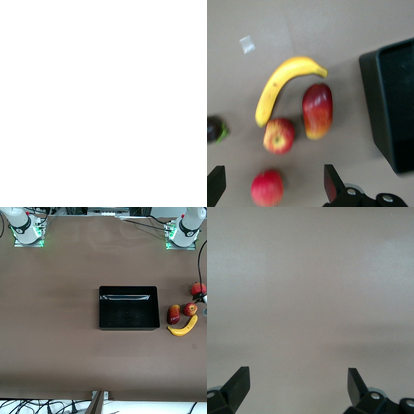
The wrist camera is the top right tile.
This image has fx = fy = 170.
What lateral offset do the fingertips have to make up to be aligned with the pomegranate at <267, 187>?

34 mm left

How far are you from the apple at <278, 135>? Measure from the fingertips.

approx. 182 mm

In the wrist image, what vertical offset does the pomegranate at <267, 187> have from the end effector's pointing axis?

144 mm down

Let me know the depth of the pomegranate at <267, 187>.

approx. 379 mm

